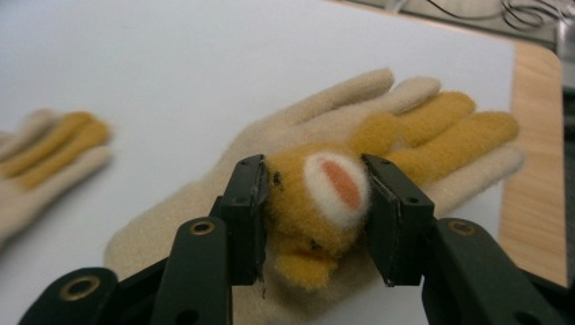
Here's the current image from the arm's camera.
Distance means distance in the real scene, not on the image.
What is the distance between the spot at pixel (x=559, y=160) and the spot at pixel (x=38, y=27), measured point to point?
~49 cm
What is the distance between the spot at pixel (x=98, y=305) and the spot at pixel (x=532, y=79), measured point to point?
~35 cm
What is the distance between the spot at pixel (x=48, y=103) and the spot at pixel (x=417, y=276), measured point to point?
~30 cm
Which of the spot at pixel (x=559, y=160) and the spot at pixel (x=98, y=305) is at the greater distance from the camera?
the spot at pixel (x=559, y=160)
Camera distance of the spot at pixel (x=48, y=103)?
~25 cm
